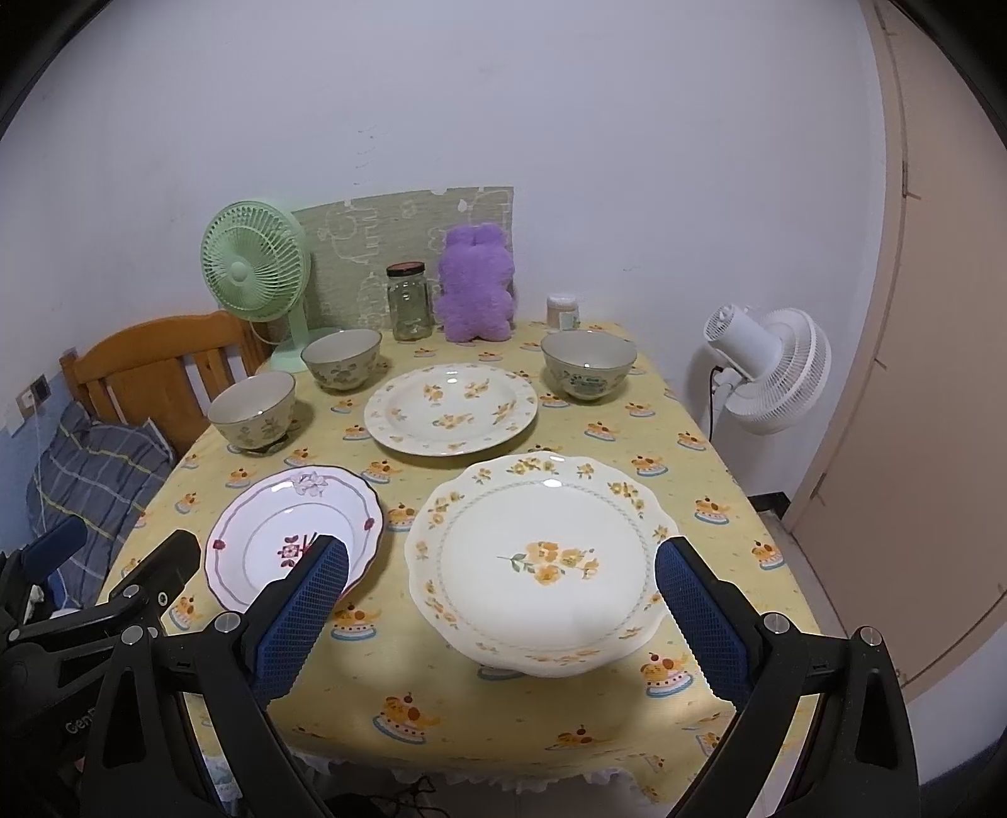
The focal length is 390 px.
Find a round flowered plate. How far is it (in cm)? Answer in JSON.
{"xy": [445, 410], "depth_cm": 49.2}
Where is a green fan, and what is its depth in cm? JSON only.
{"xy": [253, 253], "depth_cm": 45.2}
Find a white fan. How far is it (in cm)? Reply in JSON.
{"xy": [778, 356], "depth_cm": 61.5}
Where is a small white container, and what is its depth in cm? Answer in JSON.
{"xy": [561, 308], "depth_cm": 67.3}
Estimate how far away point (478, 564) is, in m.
0.299
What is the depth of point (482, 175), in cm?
61.1
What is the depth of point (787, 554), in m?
1.060
